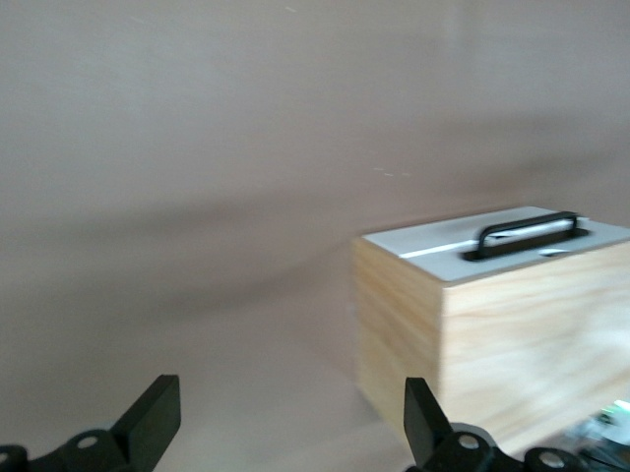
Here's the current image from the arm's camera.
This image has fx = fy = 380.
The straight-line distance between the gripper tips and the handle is 0.434 m.
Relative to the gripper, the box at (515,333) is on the right.
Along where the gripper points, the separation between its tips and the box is 0.244 m.
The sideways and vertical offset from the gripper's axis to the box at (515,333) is 0.224 m to the right and 0.061 m down.
